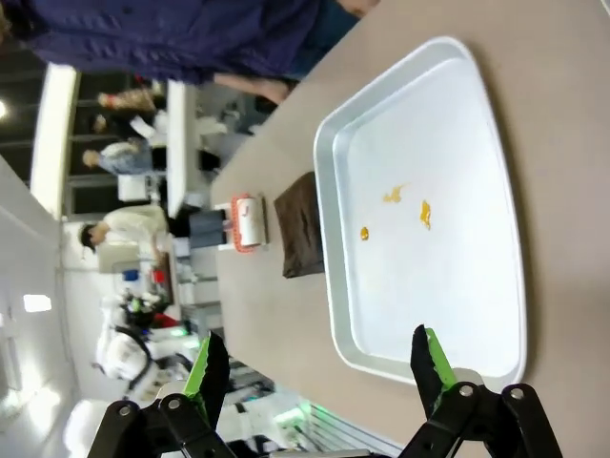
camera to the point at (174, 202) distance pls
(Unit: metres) Approximately 2.121 metres
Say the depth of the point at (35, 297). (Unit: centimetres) Approximately 344.0 centimetres
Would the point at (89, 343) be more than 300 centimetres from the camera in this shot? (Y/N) Y
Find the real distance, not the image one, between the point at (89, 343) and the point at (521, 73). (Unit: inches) Approximately 228.6 inches
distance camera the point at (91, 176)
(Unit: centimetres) Approximately 490.2 centimetres
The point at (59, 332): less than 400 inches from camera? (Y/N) Y
